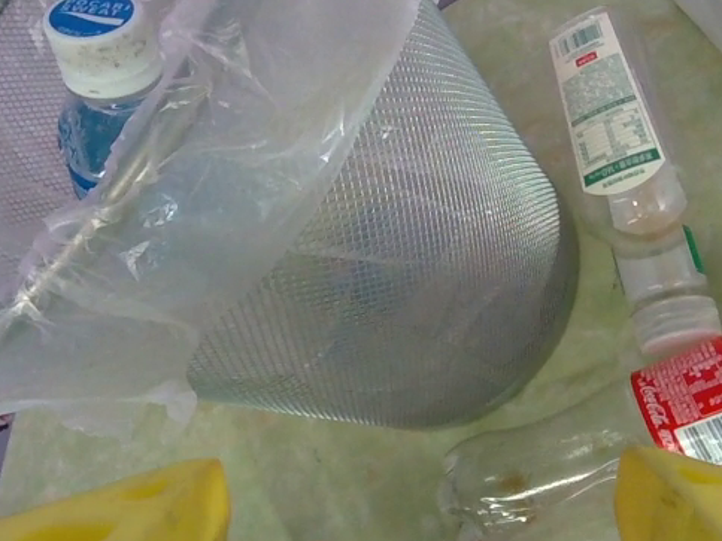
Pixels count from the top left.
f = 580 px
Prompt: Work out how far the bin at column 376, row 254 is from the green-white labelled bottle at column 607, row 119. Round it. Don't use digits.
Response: eighteen centimetres

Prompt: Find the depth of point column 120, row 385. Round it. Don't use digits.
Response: nineteen centimetres

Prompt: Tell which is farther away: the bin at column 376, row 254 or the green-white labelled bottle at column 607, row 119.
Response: the green-white labelled bottle

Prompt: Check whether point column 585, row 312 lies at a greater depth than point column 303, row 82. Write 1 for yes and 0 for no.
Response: 1

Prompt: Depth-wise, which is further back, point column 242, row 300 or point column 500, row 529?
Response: point column 500, row 529

